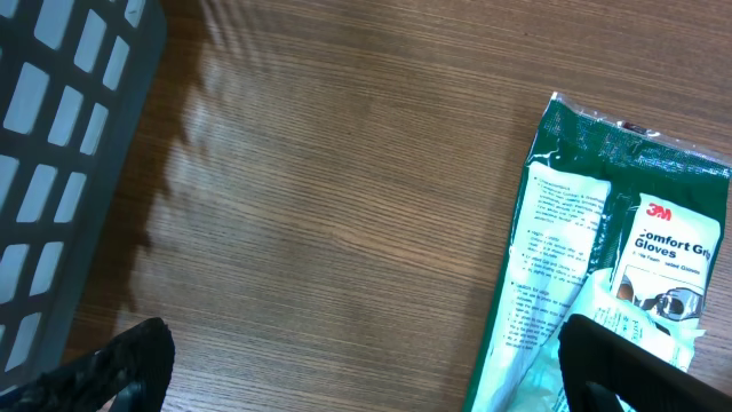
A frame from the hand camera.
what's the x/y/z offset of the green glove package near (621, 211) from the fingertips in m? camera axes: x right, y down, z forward (0.163, -0.031, 0.138)
